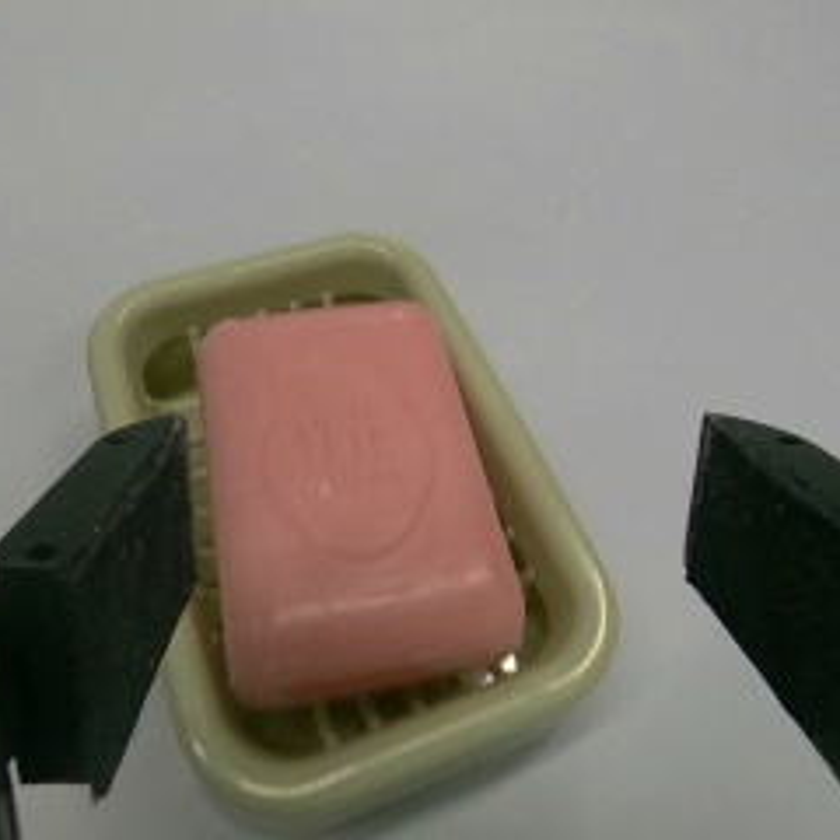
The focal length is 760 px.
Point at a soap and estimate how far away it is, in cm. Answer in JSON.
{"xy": [355, 502], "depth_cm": 14.3}
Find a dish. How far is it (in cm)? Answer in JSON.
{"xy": [572, 579], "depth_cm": 14.8}
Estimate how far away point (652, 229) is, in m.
0.244
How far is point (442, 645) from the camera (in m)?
0.135
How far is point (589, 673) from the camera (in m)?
0.139
